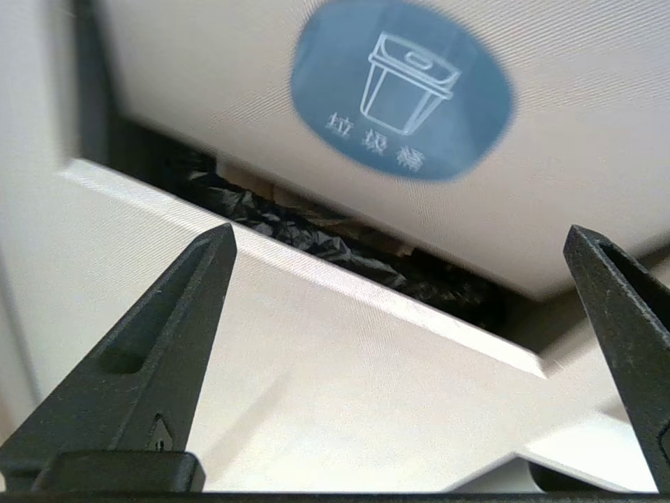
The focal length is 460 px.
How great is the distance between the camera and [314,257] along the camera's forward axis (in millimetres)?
265

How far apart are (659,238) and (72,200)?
0.30 metres

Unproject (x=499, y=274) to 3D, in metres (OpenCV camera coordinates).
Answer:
(0.092, 0.013, 0.249)

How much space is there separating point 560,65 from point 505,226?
0.08 metres

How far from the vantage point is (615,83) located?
16.1 cm

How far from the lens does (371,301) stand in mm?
268

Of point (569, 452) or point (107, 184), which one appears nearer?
point (107, 184)

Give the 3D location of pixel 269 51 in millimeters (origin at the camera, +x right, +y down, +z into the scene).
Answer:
(-25, -78, 181)

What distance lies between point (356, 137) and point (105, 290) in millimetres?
202

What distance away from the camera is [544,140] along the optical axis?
0.18 metres

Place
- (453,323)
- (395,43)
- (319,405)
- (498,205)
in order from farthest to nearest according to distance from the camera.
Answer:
(319,405) > (453,323) > (498,205) > (395,43)

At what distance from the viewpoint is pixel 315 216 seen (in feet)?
0.81

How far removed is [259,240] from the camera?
25.9 centimetres

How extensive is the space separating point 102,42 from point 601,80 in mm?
198

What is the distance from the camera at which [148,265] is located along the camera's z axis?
0.28 m

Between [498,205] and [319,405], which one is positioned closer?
[498,205]

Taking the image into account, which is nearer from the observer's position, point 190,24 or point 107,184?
point 190,24

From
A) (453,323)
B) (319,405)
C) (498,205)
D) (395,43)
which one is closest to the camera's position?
(395,43)

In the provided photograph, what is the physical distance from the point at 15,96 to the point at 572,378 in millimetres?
337

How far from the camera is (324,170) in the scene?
0.22 m

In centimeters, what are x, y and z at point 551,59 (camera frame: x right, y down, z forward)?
(7.8, -7.0, 16.0)

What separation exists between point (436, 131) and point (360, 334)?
0.14 meters

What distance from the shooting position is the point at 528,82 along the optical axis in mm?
168
